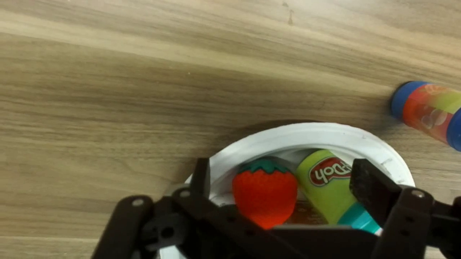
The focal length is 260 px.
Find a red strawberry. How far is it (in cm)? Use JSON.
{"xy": [265, 192], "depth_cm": 16.9}
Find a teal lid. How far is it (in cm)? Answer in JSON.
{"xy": [358, 218], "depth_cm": 14.9}
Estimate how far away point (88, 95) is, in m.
0.170
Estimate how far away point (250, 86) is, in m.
0.183
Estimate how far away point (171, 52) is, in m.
0.167
